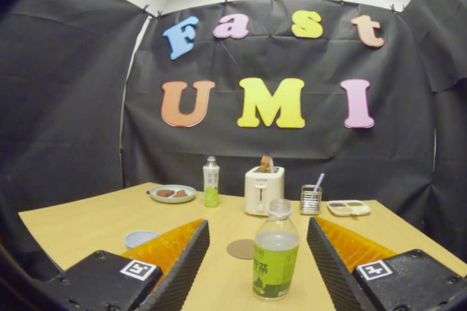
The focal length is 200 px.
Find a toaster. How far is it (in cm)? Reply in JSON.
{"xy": [262, 182], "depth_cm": 62.6}
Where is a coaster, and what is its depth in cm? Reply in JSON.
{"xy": [240, 247], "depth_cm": 40.3}
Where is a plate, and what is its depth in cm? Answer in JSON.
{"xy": [177, 188], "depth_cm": 83.1}
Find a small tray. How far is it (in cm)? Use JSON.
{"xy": [350, 207], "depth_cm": 63.0}
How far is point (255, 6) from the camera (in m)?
0.99
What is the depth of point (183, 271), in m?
0.08
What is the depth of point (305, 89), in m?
0.94
